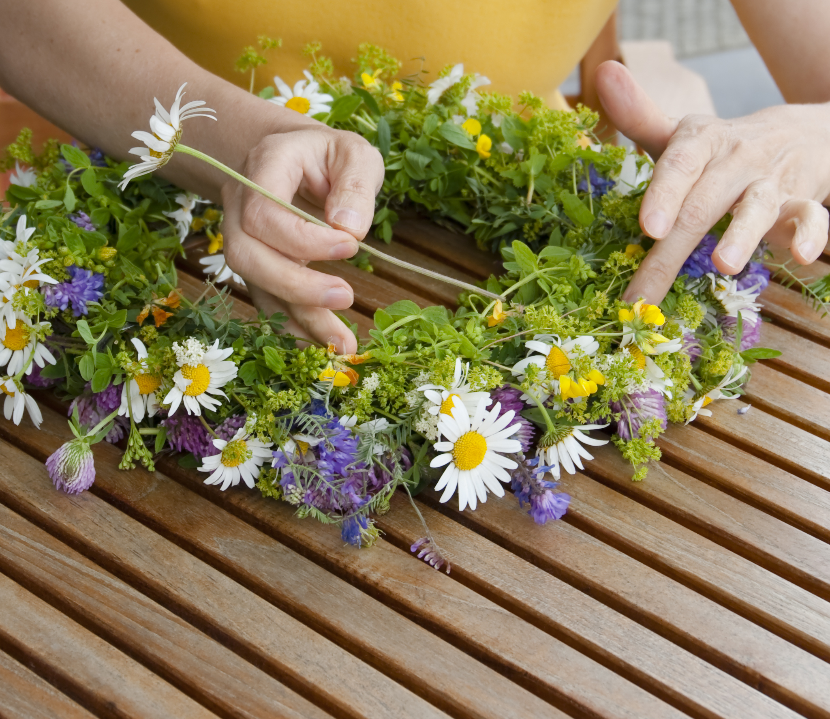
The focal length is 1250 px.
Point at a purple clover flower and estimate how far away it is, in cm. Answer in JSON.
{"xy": [537, 491], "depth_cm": 52.7}
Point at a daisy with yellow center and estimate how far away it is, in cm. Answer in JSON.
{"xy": [475, 452], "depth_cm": 52.4}
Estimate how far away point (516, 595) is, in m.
0.504
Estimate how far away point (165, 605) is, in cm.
50.0
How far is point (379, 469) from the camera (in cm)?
53.6
